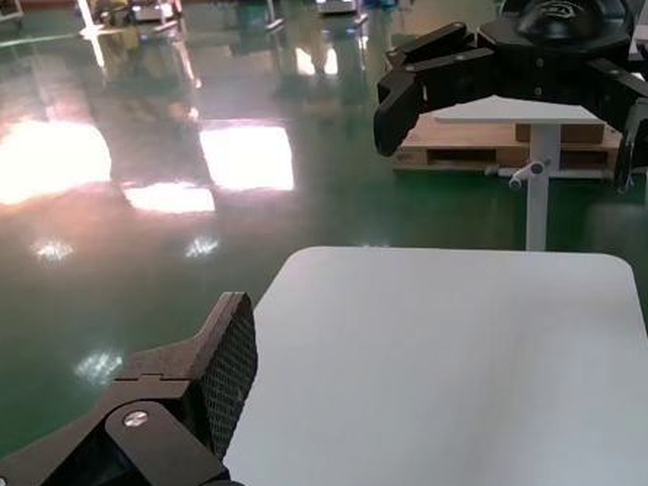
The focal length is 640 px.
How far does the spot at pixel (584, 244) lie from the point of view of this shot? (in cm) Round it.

226 centimeters

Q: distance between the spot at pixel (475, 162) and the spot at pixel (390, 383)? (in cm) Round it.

251 centimeters

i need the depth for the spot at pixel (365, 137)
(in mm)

3751 millimeters

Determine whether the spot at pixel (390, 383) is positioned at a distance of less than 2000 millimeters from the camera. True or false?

true

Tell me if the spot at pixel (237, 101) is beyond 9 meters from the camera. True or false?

false

